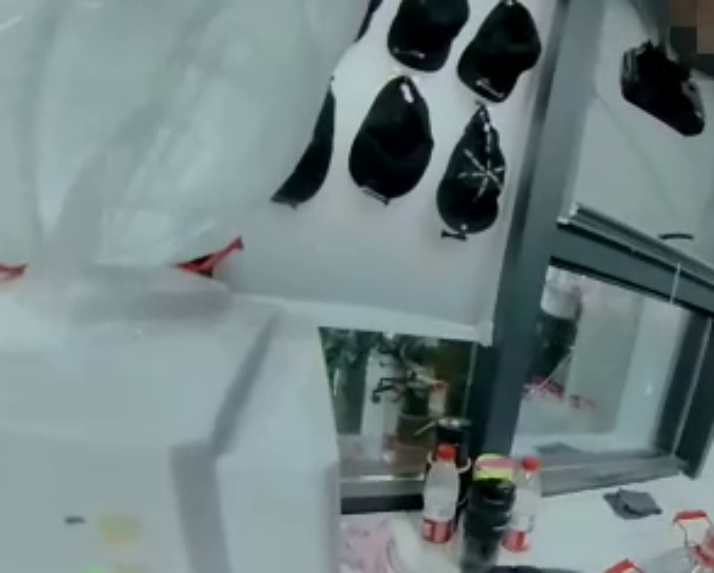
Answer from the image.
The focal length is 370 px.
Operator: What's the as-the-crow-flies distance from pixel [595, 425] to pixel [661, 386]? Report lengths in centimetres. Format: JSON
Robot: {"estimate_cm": 33.0}
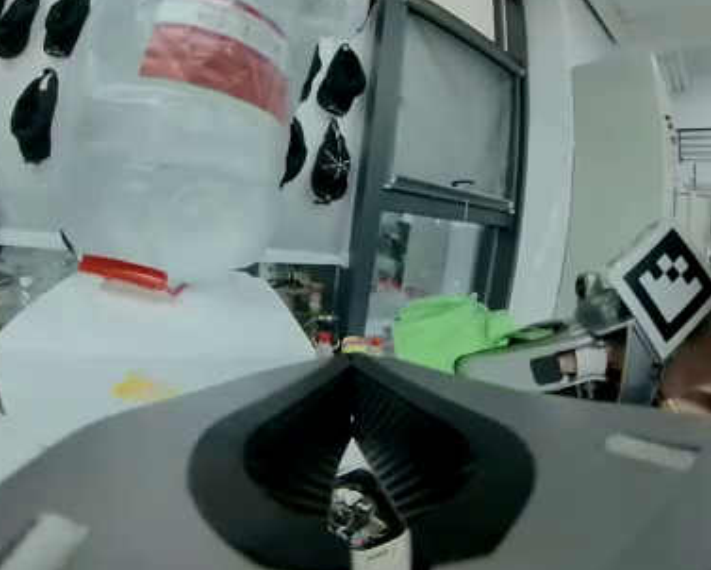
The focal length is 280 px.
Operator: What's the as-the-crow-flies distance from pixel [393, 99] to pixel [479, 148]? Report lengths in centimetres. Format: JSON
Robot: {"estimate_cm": 54.3}
